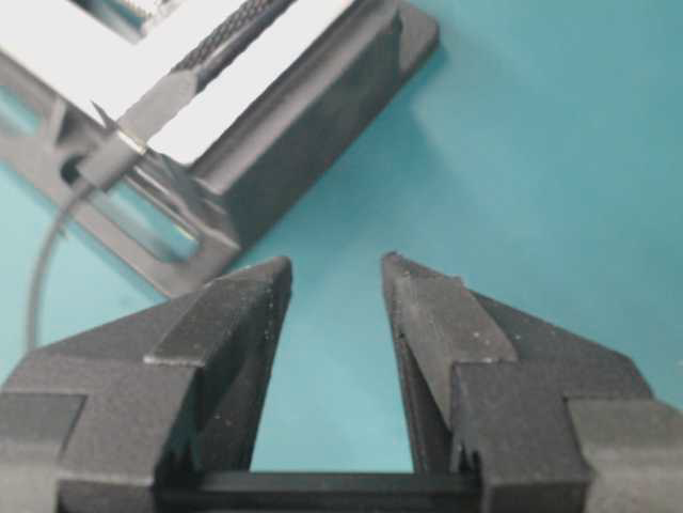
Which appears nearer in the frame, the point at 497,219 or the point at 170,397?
the point at 170,397

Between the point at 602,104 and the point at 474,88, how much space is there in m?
0.05

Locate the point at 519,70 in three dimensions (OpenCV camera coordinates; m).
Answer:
(0.076, -0.082, 0.290)

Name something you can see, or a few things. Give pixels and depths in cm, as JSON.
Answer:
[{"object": "female connector", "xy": [161, 102], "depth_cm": 23.4}]

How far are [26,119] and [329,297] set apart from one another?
16.0cm

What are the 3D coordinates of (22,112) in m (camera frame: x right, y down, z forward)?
(-0.139, -0.068, 0.306)

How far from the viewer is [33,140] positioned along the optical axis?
0.29m

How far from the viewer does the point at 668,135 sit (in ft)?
0.89

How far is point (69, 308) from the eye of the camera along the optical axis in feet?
0.88

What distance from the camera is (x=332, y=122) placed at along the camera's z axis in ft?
0.85

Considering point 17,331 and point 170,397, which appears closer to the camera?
point 170,397

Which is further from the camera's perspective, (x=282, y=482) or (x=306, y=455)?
(x=306, y=455)

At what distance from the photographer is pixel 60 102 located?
0.28 metres

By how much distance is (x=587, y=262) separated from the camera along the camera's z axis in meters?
0.26

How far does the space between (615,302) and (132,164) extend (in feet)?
0.58

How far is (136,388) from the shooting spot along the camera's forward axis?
8.1 centimetres

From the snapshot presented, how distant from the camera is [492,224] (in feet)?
0.88

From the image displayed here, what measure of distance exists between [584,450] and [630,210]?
0.21 m
